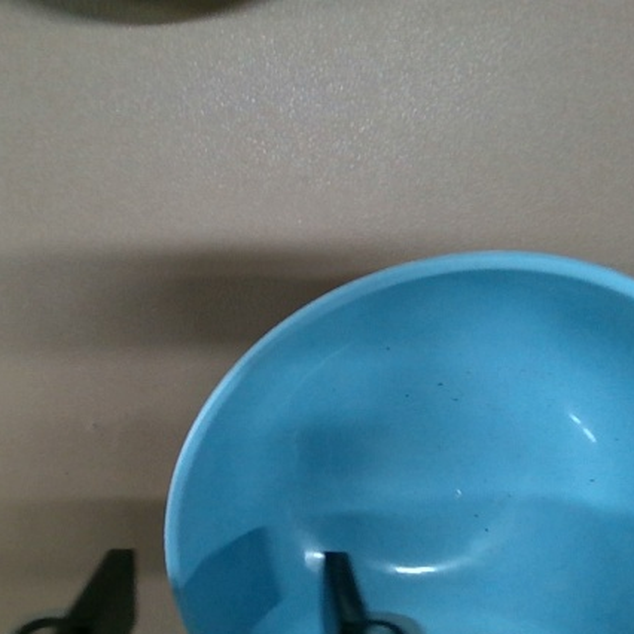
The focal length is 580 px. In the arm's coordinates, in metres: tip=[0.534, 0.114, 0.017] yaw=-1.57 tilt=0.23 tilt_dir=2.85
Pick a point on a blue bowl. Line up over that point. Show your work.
Blue bowl: pixel (468, 476)
Where the gripper would land: (227, 581)
Offset right in the picture ≈ 0.070 m
Offset up in the picture ≈ 0.024 m
Picture right, in the arm's axes = (cos(yaw), sin(yaw)) = (cos(-1.57), sin(-1.57)) = (0.001, -1.000)
Picture up, in the arm's axes = (-sin(yaw), cos(yaw)) = (1.000, 0.001)
Move = offset right * picture right + offset up * picture up = 0.070 * (0.001, -1.000) + 0.024 * (1.000, 0.001) = (0.024, -0.070) m
New position = tip + move = (0.534, 0.114) + (0.024, -0.070) = (0.558, 0.044) m
Distance to move = sqrt(0.024^2 + (-0.070)^2) = 0.074 m
Lined up before moving (within 0.02 m)? 0.074 >= 0.02, so no
